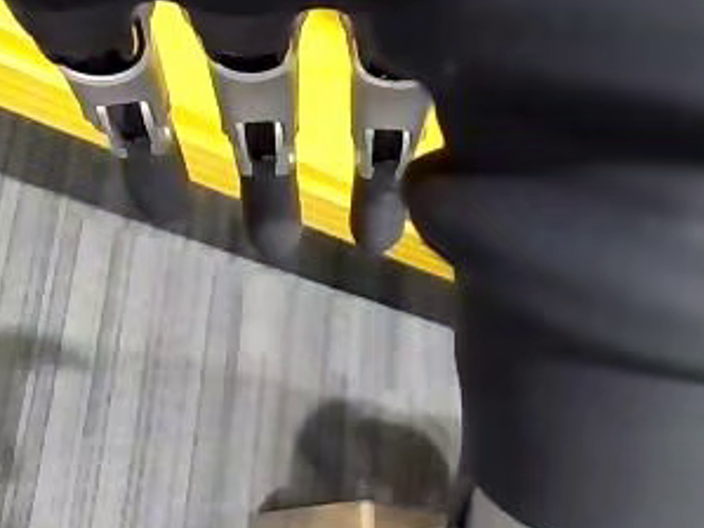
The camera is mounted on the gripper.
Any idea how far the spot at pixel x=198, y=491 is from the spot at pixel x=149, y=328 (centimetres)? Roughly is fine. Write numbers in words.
fifteen centimetres
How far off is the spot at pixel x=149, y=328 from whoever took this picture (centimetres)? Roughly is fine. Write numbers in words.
sixty-six centimetres
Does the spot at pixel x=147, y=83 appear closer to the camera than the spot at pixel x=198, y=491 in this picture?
yes
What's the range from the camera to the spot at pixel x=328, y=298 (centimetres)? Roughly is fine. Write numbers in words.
seventy-six centimetres
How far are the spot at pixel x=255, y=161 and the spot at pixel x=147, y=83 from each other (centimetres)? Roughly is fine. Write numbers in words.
three centimetres
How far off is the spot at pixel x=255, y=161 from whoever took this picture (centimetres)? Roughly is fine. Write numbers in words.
seventeen centimetres
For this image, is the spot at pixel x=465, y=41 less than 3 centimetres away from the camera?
no
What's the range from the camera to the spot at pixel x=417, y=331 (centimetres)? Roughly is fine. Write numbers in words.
eighty-one centimetres
